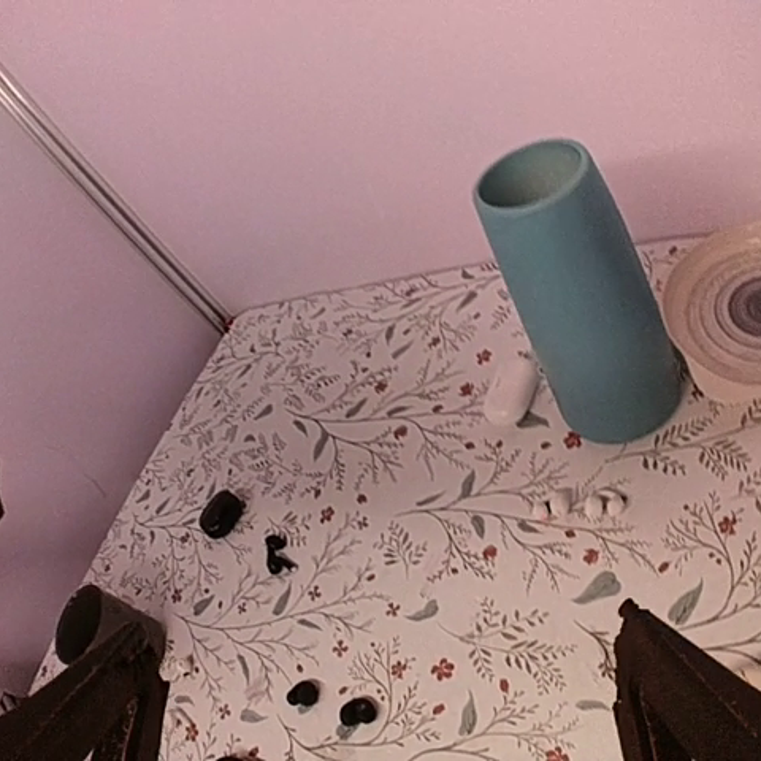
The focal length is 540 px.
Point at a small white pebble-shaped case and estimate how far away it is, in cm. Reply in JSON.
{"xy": [516, 381], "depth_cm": 44.7}
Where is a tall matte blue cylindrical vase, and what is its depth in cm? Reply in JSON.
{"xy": [576, 281], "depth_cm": 27.7}
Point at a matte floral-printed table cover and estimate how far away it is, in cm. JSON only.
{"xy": [449, 606], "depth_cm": 37.1}
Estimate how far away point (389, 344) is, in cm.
61.2
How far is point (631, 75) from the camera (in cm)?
36.7
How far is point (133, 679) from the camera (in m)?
0.08
